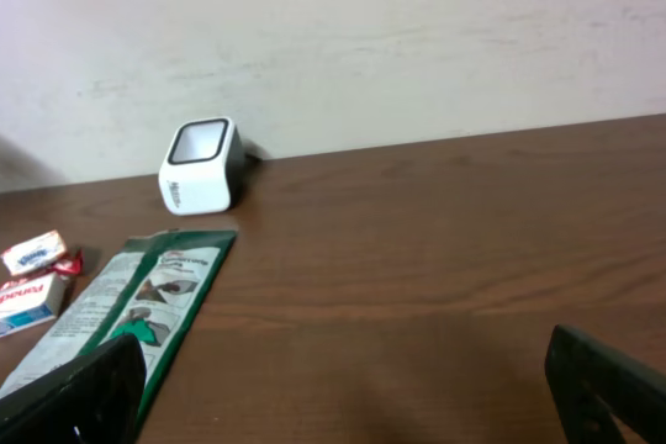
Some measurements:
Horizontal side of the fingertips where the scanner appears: left
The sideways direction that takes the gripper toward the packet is left.
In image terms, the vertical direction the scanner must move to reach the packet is down.
